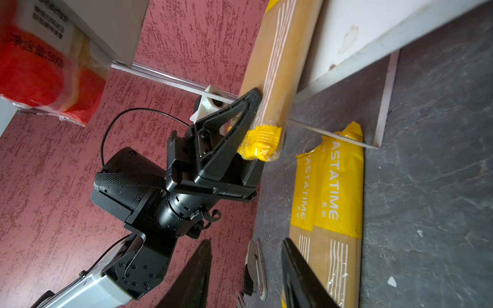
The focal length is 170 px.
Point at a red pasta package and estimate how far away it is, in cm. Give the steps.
Location: (55, 66)
Opposite edges: (39, 112), (65, 15)
Apparent span = √((65 - 39)² + (112 - 15)²) = 100 px
Physical span ≈ 6.6 cm
Distance from the camera = focal length · physical span / apparent span = 170 · 6.6 / 100 = 11.2 cm
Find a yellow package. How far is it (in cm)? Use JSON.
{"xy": [326, 228], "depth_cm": 26.1}
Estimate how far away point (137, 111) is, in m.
0.725
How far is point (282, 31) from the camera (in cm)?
13.2
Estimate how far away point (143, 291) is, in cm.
21.6
